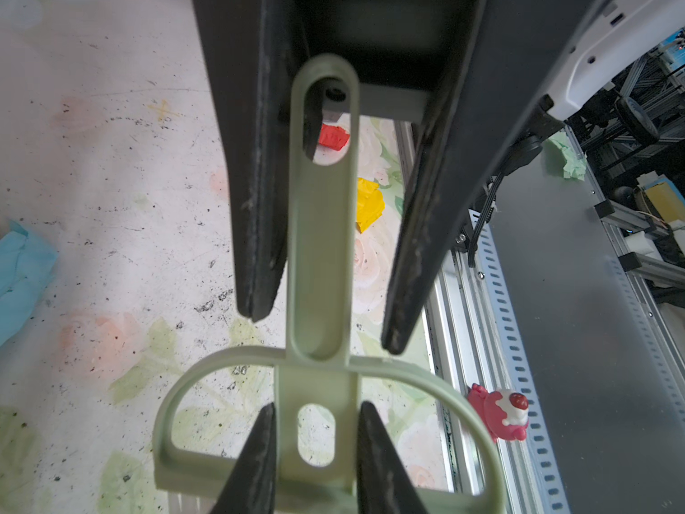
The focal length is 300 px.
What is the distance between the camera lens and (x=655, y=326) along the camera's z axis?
0.612 meters

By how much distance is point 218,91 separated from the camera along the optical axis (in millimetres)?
61

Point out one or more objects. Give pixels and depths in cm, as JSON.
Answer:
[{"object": "green brush", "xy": [320, 254], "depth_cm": 8.6}]

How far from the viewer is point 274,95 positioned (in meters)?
0.064

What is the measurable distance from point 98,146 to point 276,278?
246mm

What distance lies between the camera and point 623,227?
2.364 feet

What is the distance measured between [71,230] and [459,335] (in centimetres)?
36.5

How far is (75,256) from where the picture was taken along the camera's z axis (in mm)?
196

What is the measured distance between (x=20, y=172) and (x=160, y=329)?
143mm

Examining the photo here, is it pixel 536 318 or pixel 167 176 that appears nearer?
pixel 167 176

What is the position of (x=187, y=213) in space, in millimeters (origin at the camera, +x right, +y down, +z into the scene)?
(-131, -34, 246)

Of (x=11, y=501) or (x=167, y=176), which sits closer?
(x=11, y=501)

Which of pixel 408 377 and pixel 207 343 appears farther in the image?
pixel 207 343

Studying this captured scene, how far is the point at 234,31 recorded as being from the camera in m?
0.058

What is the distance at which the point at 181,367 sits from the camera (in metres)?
0.205

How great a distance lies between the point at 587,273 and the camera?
0.556 metres

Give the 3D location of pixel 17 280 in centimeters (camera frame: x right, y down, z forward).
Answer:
(-19.0, 1.3, 16.3)

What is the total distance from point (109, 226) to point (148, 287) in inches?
2.08
